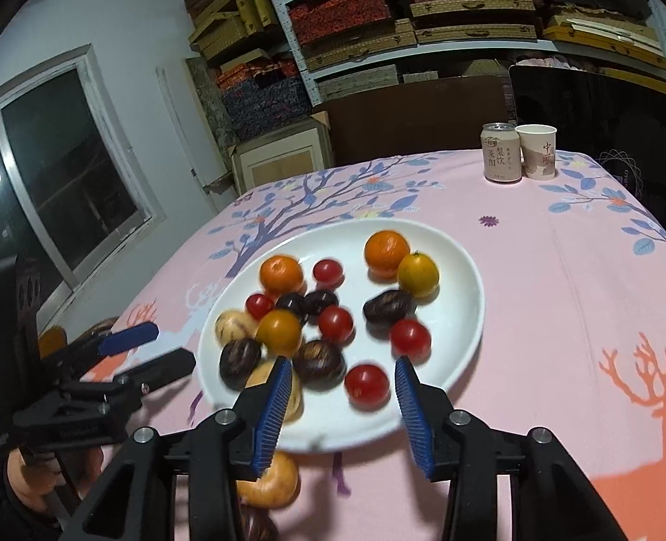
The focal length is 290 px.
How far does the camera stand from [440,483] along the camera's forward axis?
12.7 centimetres

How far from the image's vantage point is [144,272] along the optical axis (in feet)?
4.002

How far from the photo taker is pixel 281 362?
0.373ft

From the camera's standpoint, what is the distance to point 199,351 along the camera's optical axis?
0.780ft

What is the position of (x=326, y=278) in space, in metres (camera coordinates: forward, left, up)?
(0.284, 0.006, -0.008)

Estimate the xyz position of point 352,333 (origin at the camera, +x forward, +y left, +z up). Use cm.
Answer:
(23.9, -1.7, -5.4)

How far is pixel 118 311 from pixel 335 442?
4.567 ft

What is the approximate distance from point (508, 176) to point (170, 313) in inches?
22.05

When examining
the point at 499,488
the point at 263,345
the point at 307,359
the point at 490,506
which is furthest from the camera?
the point at 263,345

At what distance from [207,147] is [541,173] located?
1.667 metres

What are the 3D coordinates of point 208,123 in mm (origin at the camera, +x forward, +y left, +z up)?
(1448, 753, 895)

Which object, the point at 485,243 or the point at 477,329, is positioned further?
the point at 485,243

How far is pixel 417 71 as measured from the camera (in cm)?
104.8

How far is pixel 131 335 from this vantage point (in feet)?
0.657

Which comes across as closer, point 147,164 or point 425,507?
point 425,507

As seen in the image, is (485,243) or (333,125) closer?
(485,243)

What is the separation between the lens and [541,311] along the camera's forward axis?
0.636 feet

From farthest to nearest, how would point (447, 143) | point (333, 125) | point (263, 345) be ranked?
point (333, 125) → point (447, 143) → point (263, 345)

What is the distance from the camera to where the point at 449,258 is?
0.246 m

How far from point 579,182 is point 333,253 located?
41.2 centimetres

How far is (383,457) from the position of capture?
0.506ft

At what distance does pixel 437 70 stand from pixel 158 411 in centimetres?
147.2

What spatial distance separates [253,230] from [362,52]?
42.64 inches
